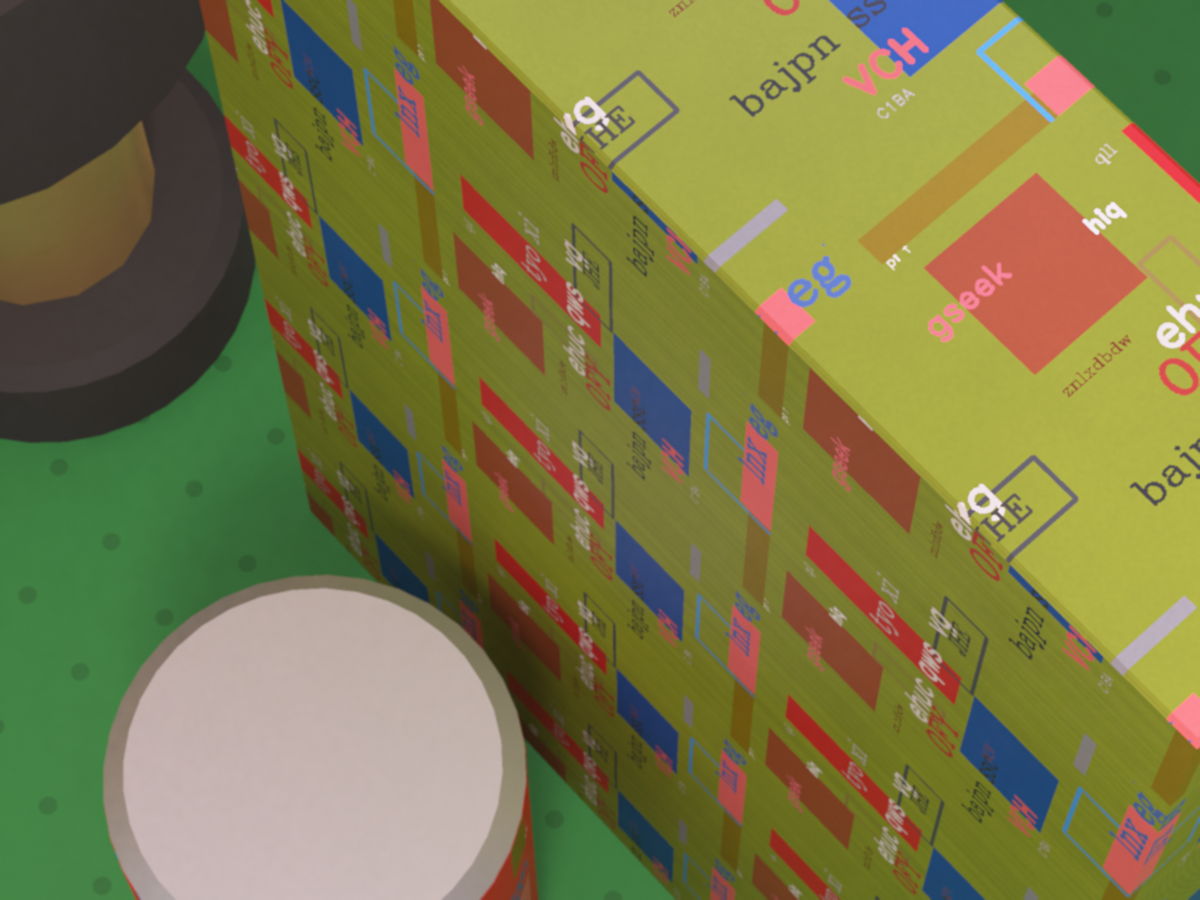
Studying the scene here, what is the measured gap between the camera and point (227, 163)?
0.775 meters

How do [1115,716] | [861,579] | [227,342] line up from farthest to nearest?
[227,342]
[861,579]
[1115,716]

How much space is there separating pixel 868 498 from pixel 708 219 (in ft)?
0.139

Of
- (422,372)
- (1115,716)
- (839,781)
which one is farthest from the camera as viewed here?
(422,372)

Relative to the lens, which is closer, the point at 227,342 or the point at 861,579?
the point at 861,579

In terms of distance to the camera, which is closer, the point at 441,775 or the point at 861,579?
the point at 861,579

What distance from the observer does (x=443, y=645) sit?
2.145 ft

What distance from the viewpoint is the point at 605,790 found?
2.401ft

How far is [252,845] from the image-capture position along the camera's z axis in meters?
0.640

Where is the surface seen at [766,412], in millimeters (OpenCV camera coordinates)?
(22, -5, 490)

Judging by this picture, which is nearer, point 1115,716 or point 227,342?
point 1115,716

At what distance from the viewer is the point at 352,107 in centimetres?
55.0

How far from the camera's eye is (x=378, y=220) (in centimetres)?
58.1

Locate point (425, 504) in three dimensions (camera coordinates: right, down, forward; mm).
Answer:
(-32, 10, 689)

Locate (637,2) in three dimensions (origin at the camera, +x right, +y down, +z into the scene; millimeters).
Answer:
(5, -58, 483)

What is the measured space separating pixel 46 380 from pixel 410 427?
0.421 feet

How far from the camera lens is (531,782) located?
0.759 metres

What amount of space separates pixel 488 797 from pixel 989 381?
20.5cm

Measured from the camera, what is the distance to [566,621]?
0.662 meters

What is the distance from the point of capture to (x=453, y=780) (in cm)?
64.4

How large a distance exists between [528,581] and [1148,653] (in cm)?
23.0

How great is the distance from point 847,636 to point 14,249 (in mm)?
267

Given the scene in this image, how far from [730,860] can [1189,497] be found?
244 millimetres
